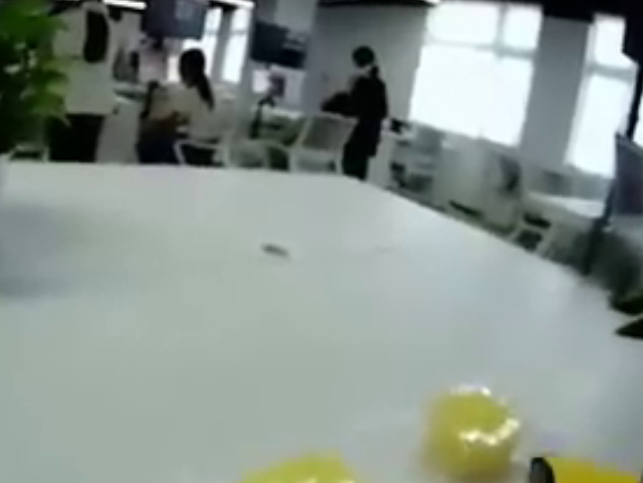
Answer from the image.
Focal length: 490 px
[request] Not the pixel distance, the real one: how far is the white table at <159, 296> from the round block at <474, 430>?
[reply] About 36.4cm
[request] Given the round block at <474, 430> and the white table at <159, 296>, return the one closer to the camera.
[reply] The round block
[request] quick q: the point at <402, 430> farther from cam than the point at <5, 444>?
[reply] Yes
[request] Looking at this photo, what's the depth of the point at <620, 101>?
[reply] About 403.8cm
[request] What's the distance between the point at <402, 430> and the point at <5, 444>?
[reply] About 31.3cm
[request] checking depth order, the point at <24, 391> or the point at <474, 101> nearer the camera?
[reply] The point at <24, 391>
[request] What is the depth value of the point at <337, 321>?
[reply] About 57.9cm
